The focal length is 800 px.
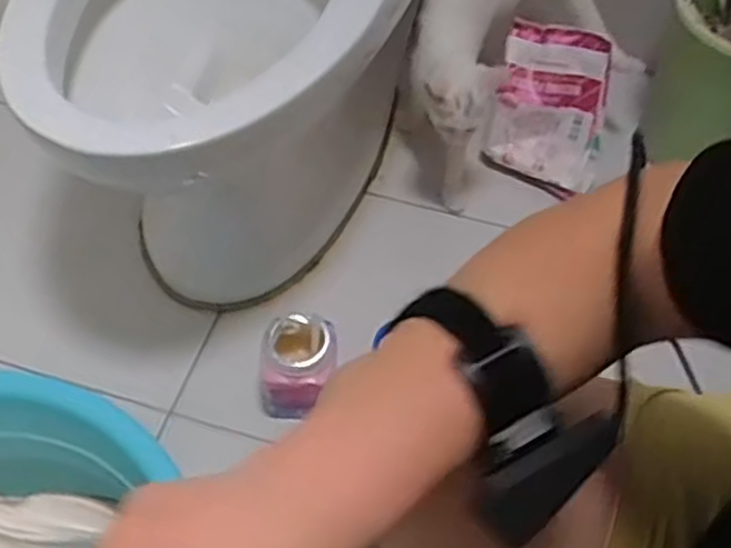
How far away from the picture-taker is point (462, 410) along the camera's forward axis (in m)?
0.332

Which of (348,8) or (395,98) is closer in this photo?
(348,8)

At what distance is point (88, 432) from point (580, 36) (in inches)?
28.25

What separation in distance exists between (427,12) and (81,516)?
0.680 metres

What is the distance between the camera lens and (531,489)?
345 mm

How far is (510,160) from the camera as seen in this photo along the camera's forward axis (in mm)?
1060

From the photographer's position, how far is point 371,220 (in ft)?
3.441

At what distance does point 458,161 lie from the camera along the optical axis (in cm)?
108.4

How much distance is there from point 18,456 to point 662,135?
797 millimetres

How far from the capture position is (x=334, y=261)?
1040mm

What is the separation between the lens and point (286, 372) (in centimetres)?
83.8

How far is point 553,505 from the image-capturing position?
34.5 centimetres

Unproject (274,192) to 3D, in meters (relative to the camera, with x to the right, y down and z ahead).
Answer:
(-0.099, -0.088, 0.869)

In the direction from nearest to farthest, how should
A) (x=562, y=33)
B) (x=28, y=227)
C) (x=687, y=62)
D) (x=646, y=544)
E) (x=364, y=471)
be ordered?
1. (x=364, y=471)
2. (x=646, y=544)
3. (x=687, y=62)
4. (x=562, y=33)
5. (x=28, y=227)

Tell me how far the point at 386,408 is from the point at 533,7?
0.833 meters

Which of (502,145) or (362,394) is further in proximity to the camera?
(502,145)

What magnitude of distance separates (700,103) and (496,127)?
254mm

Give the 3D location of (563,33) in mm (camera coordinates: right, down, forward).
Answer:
(244, -295, 983)

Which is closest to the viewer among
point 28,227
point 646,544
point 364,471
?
point 364,471

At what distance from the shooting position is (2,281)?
1138 mm

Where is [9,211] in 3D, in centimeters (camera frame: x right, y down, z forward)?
(-49.4, -8.6, 111.4)

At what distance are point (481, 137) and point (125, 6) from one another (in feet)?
1.546

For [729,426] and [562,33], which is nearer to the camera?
[729,426]
